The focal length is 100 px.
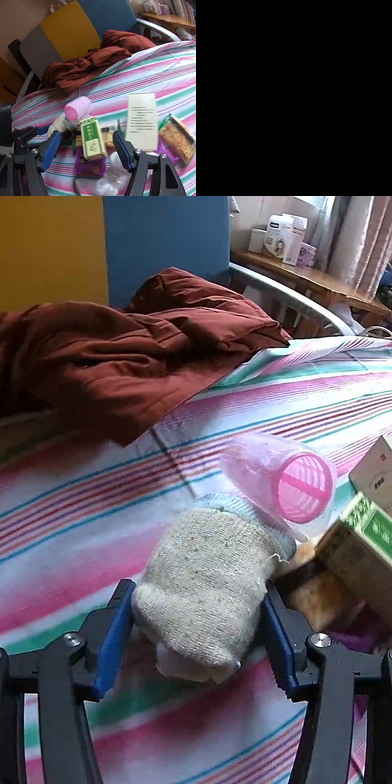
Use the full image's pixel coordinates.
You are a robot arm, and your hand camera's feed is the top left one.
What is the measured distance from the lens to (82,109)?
17.3cm

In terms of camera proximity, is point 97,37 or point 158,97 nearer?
point 158,97

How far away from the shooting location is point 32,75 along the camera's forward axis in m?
0.83

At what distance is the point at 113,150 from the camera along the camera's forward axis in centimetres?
16.5

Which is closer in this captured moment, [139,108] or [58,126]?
[139,108]

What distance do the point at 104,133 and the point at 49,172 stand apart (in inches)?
7.27

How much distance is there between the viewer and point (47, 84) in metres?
0.35

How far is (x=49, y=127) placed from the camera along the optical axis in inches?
7.53

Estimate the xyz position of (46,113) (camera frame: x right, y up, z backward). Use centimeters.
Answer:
(-17.9, -5.1, -29.9)

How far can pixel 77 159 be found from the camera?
0.512 feet

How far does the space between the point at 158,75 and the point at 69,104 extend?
0.786ft

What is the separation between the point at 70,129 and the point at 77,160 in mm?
68

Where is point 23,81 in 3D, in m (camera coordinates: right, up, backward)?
(-1.134, 0.282, -1.133)

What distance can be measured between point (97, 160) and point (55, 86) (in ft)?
1.01

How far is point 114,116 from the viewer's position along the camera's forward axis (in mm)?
209

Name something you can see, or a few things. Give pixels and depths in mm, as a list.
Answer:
- sock (58, 125): 187 mm
- green box (93, 137): 140 mm
- purple packet (88, 167): 135 mm

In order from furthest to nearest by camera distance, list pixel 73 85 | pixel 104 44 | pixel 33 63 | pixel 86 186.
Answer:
pixel 33 63
pixel 104 44
pixel 73 85
pixel 86 186

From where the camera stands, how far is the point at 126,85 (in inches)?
9.58
